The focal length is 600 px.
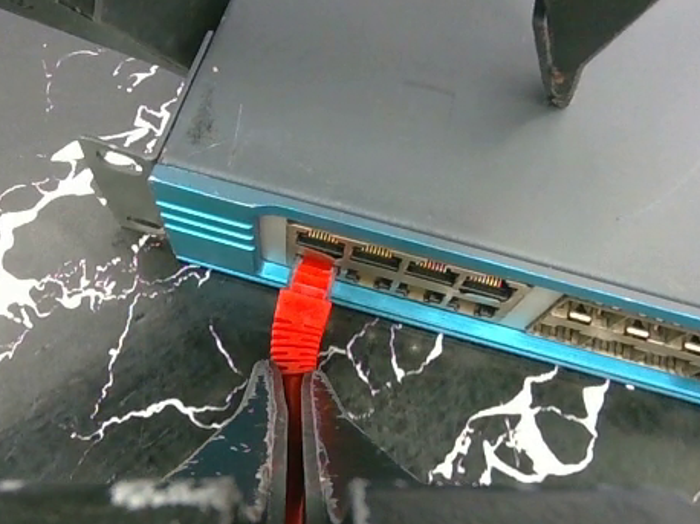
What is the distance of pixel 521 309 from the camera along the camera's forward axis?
14.8 centimetres

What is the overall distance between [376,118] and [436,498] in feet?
0.395

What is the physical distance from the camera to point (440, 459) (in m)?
0.155

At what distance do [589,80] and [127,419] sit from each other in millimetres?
147

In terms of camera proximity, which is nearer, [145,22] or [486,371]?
[145,22]

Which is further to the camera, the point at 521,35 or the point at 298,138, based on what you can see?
the point at 521,35

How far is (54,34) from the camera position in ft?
0.665

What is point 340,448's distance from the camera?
93 mm

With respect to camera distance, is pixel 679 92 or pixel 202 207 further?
pixel 679 92

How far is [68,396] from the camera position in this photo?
0.497 feet

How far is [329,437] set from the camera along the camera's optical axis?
9.8 cm

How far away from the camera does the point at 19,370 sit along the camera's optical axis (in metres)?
0.153

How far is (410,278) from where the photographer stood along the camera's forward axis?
14.8cm

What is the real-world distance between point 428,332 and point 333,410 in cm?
6.4

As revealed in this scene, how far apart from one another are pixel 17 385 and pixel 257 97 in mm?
98

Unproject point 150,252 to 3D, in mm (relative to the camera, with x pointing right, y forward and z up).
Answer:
(-58, 172, 3)

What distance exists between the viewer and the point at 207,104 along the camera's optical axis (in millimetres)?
143

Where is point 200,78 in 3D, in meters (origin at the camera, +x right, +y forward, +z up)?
(-0.036, 0.146, 0.044)

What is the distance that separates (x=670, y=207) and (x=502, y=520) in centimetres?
13.1

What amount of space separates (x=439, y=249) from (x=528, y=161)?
0.033 metres

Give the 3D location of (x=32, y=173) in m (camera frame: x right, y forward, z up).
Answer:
(-0.098, 0.179, 0.027)
